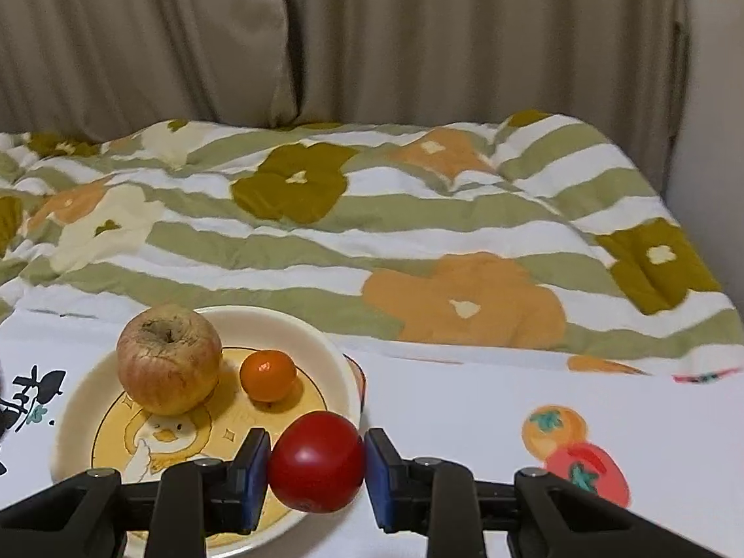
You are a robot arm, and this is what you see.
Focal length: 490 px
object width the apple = 0.067 metres
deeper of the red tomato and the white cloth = the white cloth
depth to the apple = 0.282 metres
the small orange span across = 0.037 metres
